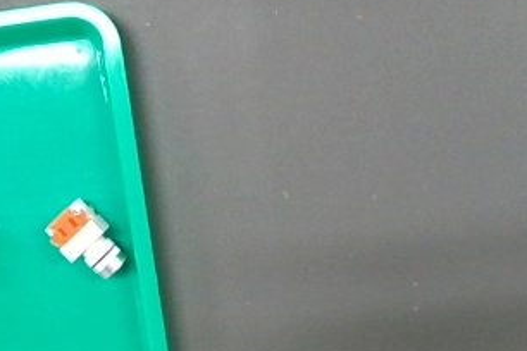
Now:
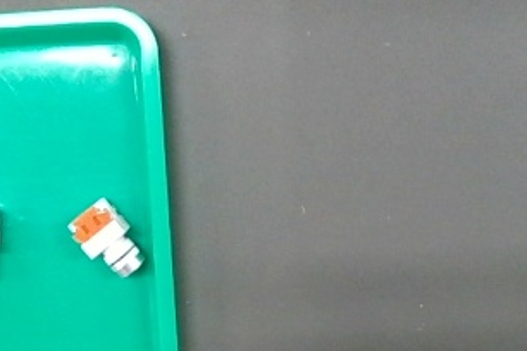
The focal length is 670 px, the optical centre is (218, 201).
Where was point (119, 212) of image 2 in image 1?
[97, 212]
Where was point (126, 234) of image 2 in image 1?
[105, 234]
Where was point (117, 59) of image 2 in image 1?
[83, 55]
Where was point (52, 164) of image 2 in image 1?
[25, 168]
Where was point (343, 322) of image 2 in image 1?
[336, 307]
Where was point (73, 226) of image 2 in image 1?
[50, 230]
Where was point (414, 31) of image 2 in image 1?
[385, 1]
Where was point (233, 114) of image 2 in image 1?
[205, 102]
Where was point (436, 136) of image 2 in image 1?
[417, 109]
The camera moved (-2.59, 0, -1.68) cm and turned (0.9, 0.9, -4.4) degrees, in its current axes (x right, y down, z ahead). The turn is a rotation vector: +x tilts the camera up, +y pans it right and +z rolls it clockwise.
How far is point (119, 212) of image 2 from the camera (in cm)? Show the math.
Match in image 1: (97, 212)
Lens distortion: small
With the camera's turn undone = (97, 212) rotated by (-0.9, -0.9, 4.4) degrees = (85, 213)
Parallax in x = 85 - 119 = -34 px
Pixels from centre = 85 - 218 = -133 px
Depth = (focal length * move right - pixels from centre * move ahead) / parallax = (670 * (-2.59) - (-133) * (-1.68)) / (-34) = (-1735.3 - 223.44) / (-34) = -1958.74 / (-34) = 57.6 cm
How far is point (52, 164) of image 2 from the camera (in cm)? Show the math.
Match in image 1: (25, 168)
Lens distortion: small
With the camera's turn undone = (25, 168) rotated by (-0.9, -0.9, 4.4) degrees = (16, 163)
Parallax in x = 16 - 52 = -36 px
Pixels from centre = 16 - 218 = -202 px
Depth = (focal length * move right - pixels from centre * move ahead) / parallax = (670 * (-2.59) - (-202) * (-1.68)) / (-36) = (-1735.3 - 339.36) / (-36) = -2074.66 / (-36) = 57.6 cm
